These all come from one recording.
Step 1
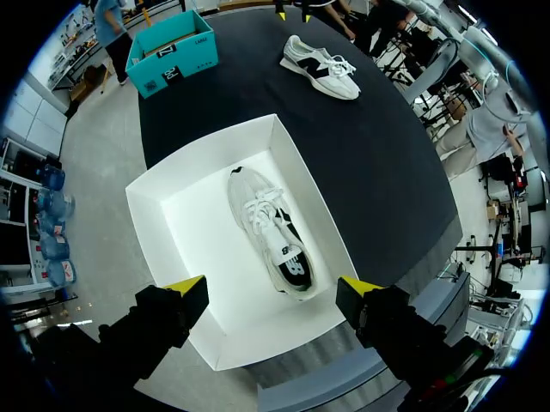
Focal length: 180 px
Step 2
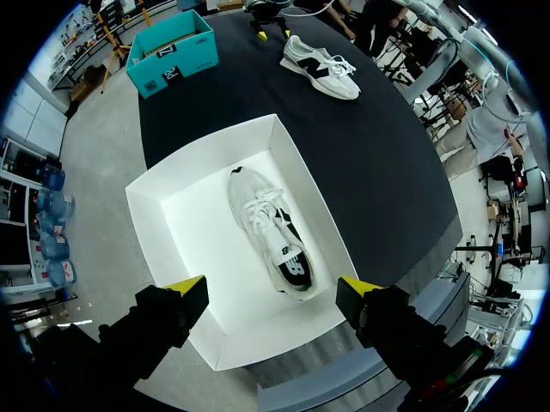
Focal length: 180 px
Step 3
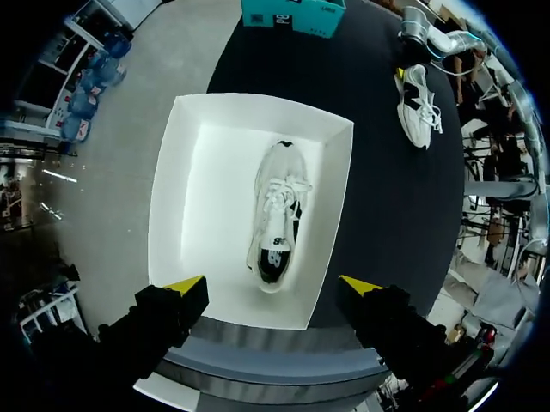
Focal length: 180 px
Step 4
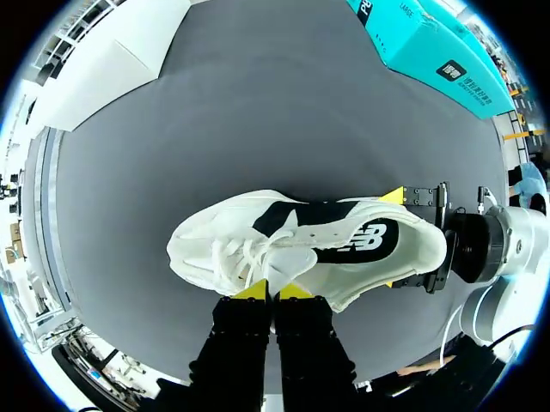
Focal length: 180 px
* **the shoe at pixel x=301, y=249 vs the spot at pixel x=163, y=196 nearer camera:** the shoe at pixel x=301, y=249
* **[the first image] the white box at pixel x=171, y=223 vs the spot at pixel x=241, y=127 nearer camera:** the spot at pixel x=241, y=127
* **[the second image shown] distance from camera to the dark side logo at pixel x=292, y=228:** 0.340m
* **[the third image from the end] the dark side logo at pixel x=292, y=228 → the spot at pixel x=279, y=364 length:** 0.385m
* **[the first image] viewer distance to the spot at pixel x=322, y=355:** 0.373m
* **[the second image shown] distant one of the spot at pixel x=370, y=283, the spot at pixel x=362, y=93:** the spot at pixel x=362, y=93
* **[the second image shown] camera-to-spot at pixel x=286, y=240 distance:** 0.306m
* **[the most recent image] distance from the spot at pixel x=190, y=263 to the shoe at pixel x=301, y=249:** 0.104m
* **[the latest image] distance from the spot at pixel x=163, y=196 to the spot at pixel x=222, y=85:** 0.180m
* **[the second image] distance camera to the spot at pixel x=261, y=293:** 0.379m
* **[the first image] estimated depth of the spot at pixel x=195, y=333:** 0.250m
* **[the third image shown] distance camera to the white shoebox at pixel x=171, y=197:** 0.322m
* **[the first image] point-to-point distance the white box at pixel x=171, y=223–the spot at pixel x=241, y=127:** 0.269m
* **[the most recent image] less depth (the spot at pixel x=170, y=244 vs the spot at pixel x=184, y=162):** the spot at pixel x=170, y=244
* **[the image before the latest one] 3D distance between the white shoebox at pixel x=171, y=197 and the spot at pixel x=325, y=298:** 0.440m
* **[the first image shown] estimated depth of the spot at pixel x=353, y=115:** 0.468m
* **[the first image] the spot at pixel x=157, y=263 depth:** 0.265m
